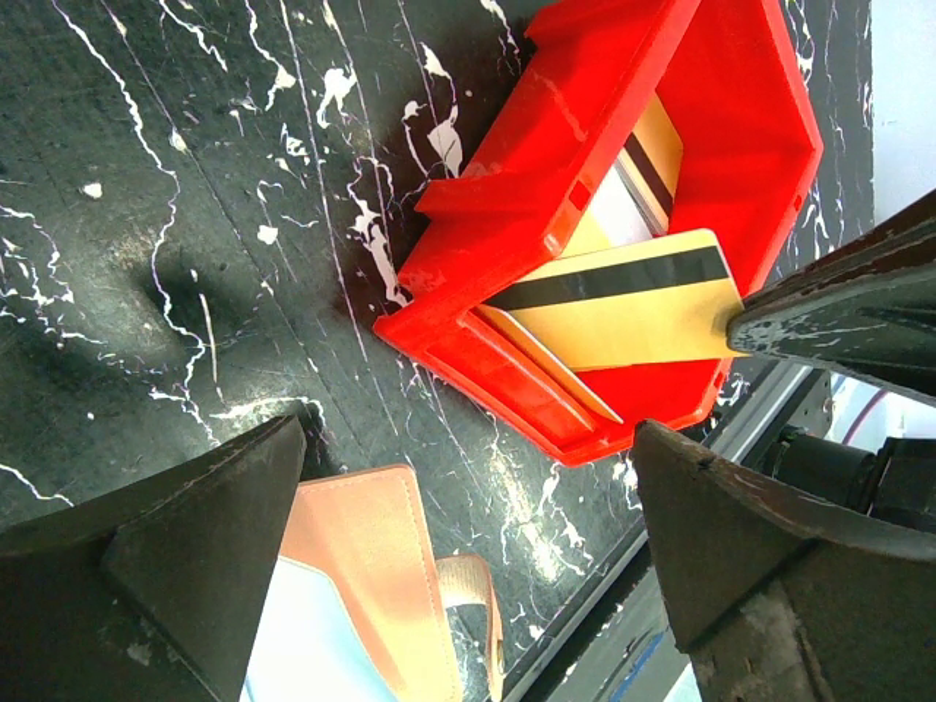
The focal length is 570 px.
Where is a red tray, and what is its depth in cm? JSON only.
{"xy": [717, 59], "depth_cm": 23.3}
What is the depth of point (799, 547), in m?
0.07
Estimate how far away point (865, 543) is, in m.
0.07
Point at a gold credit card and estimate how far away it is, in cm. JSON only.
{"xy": [654, 300], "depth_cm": 17.7}
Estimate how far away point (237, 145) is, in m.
0.17
